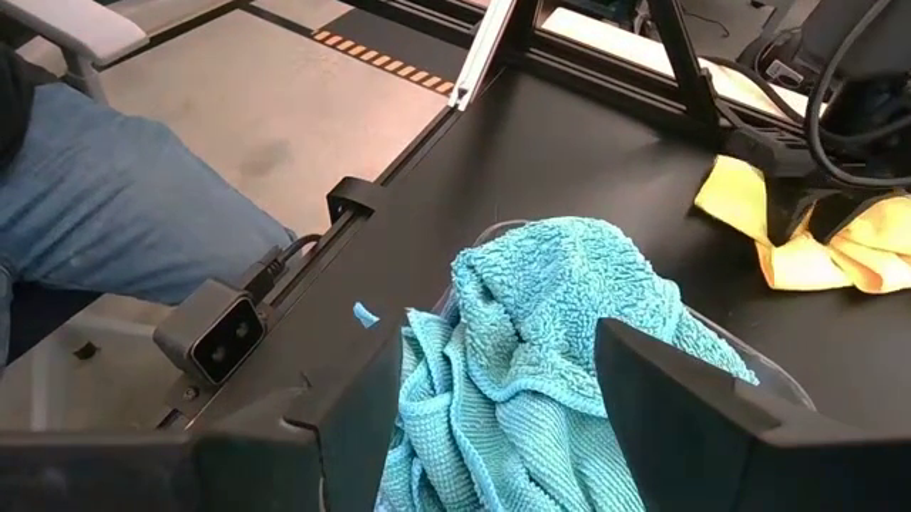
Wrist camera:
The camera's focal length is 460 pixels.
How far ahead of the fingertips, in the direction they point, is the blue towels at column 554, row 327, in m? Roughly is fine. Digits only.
0.06

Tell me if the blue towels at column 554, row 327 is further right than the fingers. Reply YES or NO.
YES

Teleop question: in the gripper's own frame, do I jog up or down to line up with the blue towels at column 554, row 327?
down

